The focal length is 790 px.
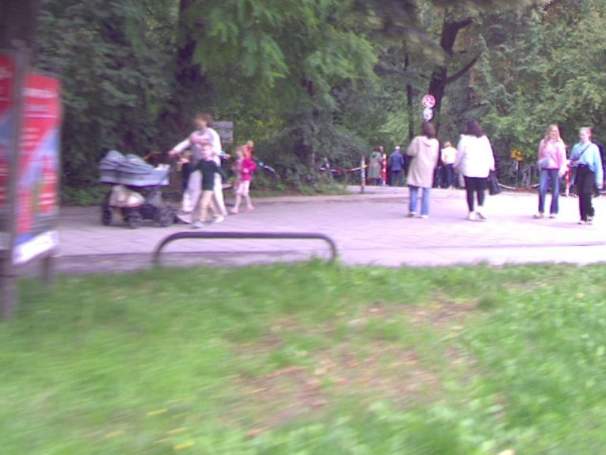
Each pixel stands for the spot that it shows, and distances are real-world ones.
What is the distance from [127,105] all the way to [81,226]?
416cm

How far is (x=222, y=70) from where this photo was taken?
14.4m

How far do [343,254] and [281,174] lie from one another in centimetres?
949

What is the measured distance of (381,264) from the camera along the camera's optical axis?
776cm

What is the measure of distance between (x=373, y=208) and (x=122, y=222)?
5.35 meters

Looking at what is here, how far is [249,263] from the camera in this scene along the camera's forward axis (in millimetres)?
7279

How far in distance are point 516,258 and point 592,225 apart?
5.12 m

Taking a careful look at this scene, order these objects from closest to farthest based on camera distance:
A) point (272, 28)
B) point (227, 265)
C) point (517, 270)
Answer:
point (227, 265), point (517, 270), point (272, 28)

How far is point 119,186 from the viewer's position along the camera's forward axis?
10877 millimetres

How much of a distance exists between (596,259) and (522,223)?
172 inches

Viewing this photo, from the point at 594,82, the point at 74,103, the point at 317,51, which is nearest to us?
the point at 74,103

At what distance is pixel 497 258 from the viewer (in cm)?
921

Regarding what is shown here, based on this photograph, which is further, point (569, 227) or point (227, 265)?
point (569, 227)

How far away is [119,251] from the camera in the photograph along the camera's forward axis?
864 cm

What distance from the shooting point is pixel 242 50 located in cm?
1285

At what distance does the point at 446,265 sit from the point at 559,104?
19.3 meters

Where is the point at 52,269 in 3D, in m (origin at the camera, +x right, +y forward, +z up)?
(-2.15, 6.71, -0.34)

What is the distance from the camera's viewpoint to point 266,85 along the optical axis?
13.7 m

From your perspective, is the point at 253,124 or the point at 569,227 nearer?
the point at 569,227

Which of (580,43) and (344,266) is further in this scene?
(580,43)

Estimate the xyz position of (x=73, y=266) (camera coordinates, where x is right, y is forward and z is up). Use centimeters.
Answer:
(-222, 755, -36)

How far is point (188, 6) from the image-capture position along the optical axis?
13.4 metres

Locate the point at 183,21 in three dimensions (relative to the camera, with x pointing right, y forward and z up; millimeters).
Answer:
(-2092, 13395, 3470)
